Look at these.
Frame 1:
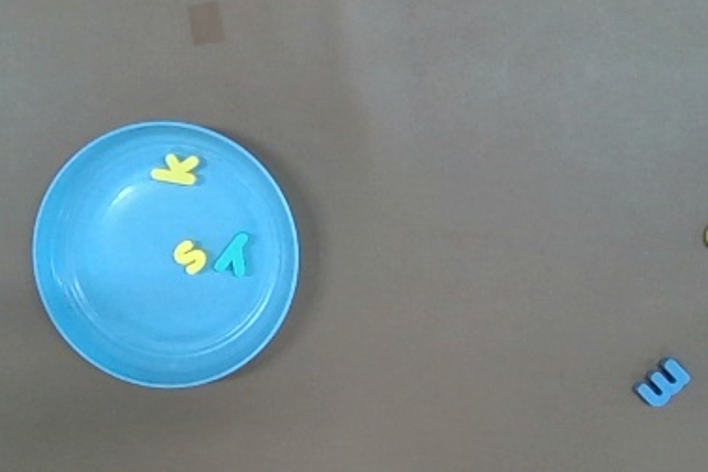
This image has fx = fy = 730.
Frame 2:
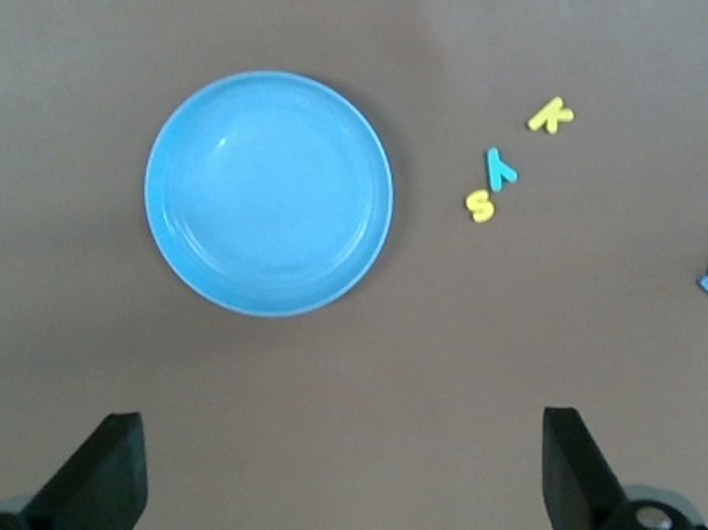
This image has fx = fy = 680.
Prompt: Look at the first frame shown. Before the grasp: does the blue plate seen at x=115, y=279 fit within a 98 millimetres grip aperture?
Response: no

